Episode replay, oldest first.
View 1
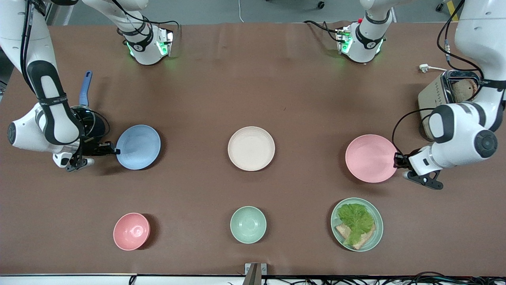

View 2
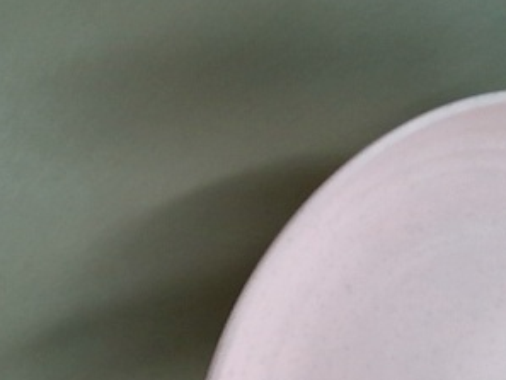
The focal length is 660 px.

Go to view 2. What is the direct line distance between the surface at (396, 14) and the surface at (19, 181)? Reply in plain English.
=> Roughly 14.3 cm in a straight line.
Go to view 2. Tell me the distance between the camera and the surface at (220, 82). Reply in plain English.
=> The surface at (220, 82) sits about 23.3 cm away.
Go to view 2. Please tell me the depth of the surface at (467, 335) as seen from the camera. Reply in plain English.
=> It's about 18.4 cm away.
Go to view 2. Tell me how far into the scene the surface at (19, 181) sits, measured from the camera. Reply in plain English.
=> 22.4 cm, roughly.
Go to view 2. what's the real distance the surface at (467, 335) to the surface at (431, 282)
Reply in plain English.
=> My estimate is 2.0 cm.
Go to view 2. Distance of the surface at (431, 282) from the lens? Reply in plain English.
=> Approximately 17.8 cm.
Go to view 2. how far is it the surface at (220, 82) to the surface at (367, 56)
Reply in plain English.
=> Estimated: 5.3 cm.
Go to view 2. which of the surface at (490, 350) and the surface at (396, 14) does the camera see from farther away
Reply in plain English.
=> The surface at (396, 14) sits farther back.
